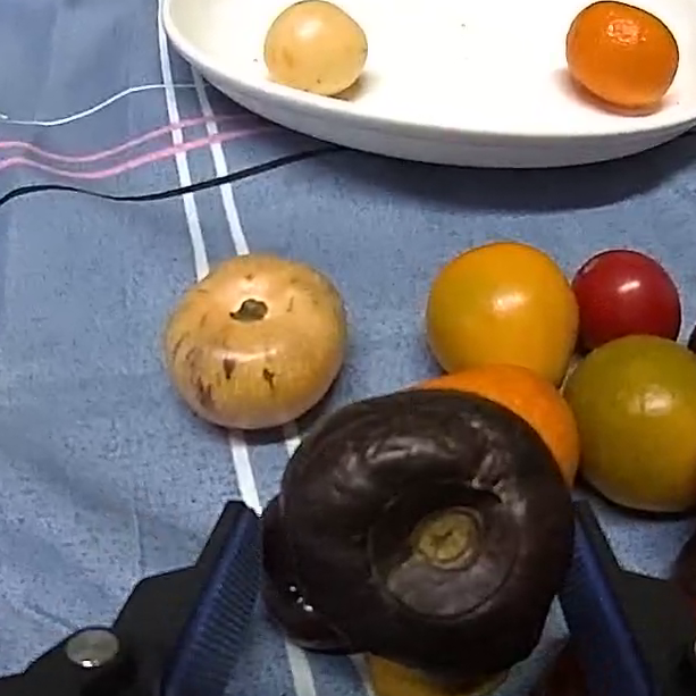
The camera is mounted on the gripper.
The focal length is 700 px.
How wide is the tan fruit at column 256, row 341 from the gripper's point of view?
Somewhere near 4.3 centimetres.
